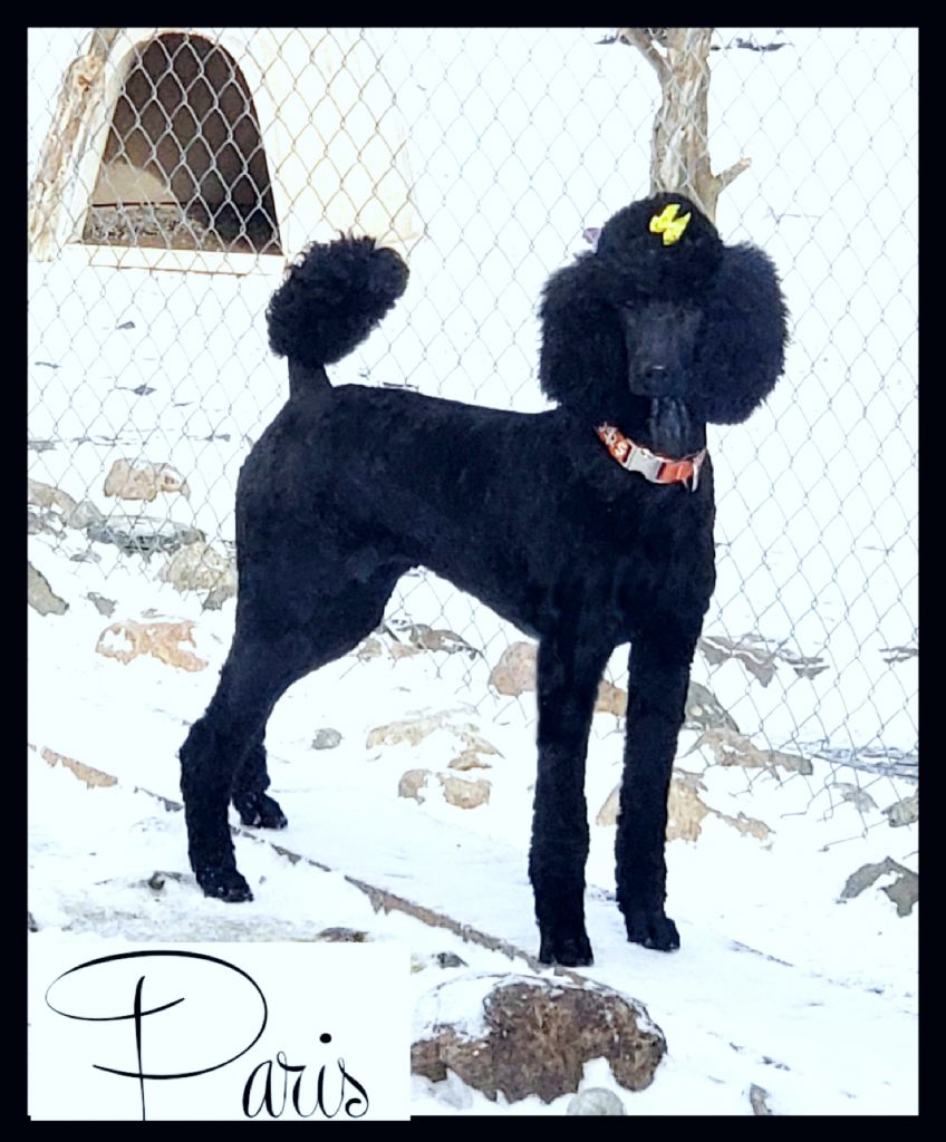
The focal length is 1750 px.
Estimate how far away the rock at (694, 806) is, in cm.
325.8
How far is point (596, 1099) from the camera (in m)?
2.189
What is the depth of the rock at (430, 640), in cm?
418.0
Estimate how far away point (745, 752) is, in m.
3.570
